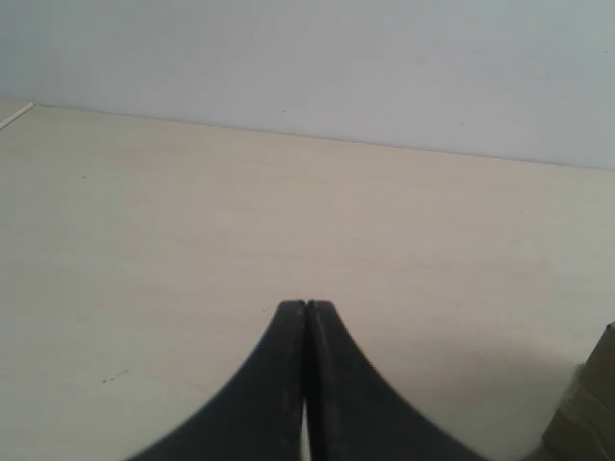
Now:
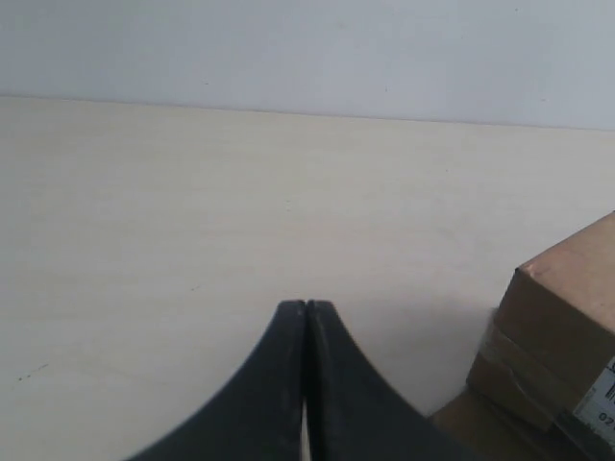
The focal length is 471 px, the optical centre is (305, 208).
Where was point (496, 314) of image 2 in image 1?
[582, 371]
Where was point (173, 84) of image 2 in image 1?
[253, 111]
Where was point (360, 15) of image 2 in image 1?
[441, 53]
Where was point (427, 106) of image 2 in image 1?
[504, 144]
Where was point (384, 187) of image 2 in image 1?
[457, 225]
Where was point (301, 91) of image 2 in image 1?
[375, 124]
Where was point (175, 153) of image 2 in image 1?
[251, 177]
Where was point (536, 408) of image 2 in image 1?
out of view
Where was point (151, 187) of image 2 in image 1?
[228, 208]
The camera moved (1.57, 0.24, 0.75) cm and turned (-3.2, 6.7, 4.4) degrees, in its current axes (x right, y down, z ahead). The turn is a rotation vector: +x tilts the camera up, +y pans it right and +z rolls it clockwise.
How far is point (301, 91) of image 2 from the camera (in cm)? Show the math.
Same point in image 1: (375, 124)
Lens distortion: small
Corrected for the turn = (375, 124) rotated by (3.2, -6.7, -4.4) degrees = (312, 94)
Parallax in x = 312 - 301 = 11 px
Pixels from centre = 312 - 305 = 7 px
Depth = (focal length * move right - pixels from centre * move ahead) / parallax = (471 * 1.57 - 7 * 0.75) / 11 = (739.47 - 5.25) / 11 = 734.22 / 11 = 66.7 cm
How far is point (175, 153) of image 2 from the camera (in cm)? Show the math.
Same point in image 1: (251, 177)
Lens distortion: small
Corrected for the turn = (251, 177) rotated by (3.2, -6.7, -4.4) degrees = (190, 156)
Parallax in x = 190 - 175 = 15 px
Pixels from centre = 190 - 305 = -115 px
Depth = (focal length * move right - pixels from centre * move ahead) / parallax = (471 * 1.57 - (-115) * 0.75) / 15 = (739.47 - (-86.25)) / 15 = 825.72 / 15 = 55.0 cm
